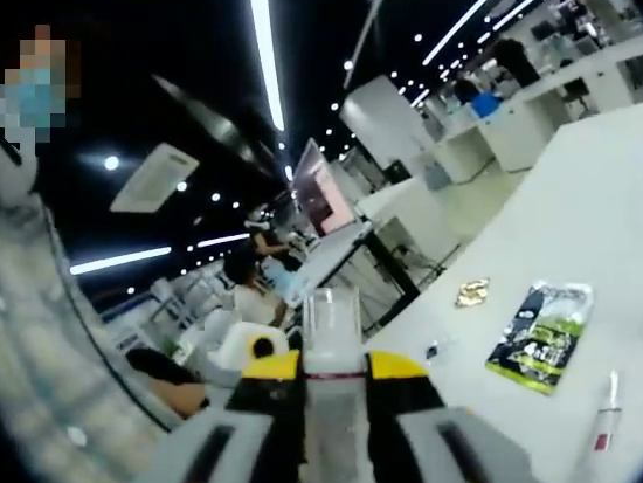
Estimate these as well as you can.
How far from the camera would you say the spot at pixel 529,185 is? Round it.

0.5 m

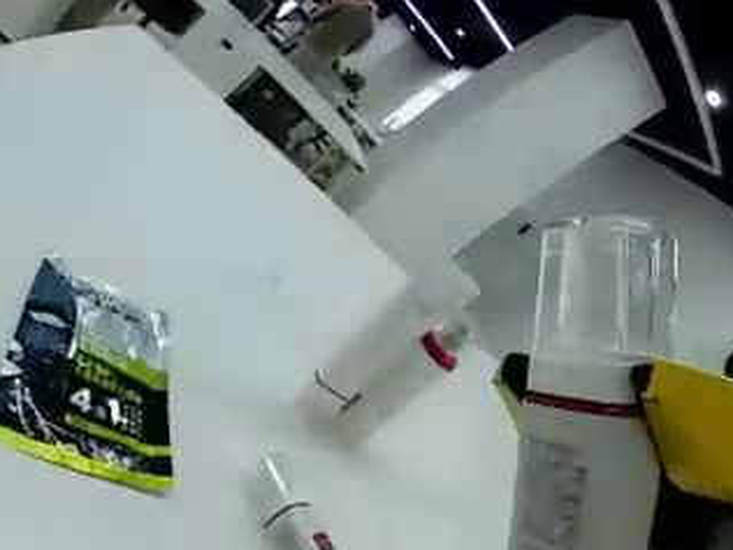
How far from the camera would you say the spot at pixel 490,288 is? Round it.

3.5 m

